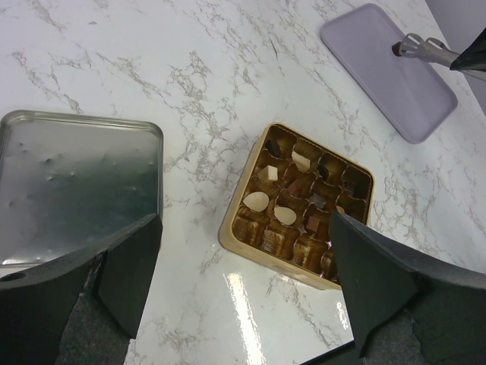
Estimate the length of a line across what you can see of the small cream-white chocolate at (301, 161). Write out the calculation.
Real size ≈ 2.9 cm
Opposite edges: (292, 157), (309, 166)
Apparent size = √((309 − 292)² + (166 − 157)²) = 19 px
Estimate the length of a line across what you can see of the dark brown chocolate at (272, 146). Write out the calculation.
Real size ≈ 2.8 cm
Opposite edges: (268, 140), (279, 156)
Apparent size = √((279 − 268)² + (156 − 140)²) = 19 px
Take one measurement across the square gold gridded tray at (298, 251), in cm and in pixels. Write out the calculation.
Real size ≈ 18.6 cm
Opposite edges: (274, 269), (326, 148)
Apparent size = √((326 − 274)² + (269 − 148)²) = 132 px
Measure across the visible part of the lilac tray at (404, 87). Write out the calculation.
Real size ≈ 30.8 cm
Opposite edges: (344, 14), (437, 126)
Apparent size = √((437 − 344)² + (126 − 14)²) = 146 px
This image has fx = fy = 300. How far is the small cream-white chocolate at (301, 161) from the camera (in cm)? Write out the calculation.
Distance from the camera = focal length × real size ÷ apparent size = 300 × 2.9 ÷ 19 = 45.8 cm
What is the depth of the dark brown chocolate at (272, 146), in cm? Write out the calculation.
Distance from the camera = focal length × real size ÷ apparent size = 300 × 2.8 ÷ 19 = 44.2 cm
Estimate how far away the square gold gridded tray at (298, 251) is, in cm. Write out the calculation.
Distance from the camera = focal length × real size ÷ apparent size = 300 × 18.6 ÷ 132 = 42.3 cm
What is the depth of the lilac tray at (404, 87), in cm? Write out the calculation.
Distance from the camera = focal length × real size ÷ apparent size = 300 × 30.8 ÷ 146 = 63.3 cm
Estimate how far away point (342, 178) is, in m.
0.452
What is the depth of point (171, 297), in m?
0.352
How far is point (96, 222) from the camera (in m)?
0.350
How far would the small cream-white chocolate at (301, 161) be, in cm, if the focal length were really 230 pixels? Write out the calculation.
Distance from the camera = focal length × real size ÷ apparent size = 230 × 2.9 ÷ 19 = 35.1 cm
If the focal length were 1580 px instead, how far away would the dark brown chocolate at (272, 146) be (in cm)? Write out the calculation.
Distance from the camera = focal length × real size ÷ apparent size = 1580 × 2.8 ÷ 19 = 232.8 cm
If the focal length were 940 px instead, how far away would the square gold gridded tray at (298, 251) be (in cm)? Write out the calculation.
Distance from the camera = focal length × real size ÷ apparent size = 940 × 18.6 ÷ 132 = 132.5 cm
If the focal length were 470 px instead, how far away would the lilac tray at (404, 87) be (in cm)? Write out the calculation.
Distance from the camera = focal length × real size ÷ apparent size = 470 × 30.8 ÷ 146 = 99.2 cm
